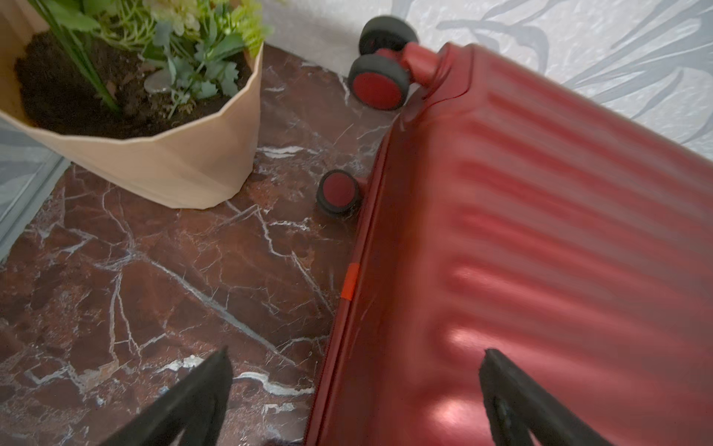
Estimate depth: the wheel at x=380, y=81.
Looks like 19.6 centimeters.
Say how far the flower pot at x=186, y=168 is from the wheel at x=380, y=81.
Just about 17.3 centimeters.
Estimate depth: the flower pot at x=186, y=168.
Close to 21.0 centimeters.
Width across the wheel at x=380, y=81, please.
I'd estimate 4.8 centimeters.
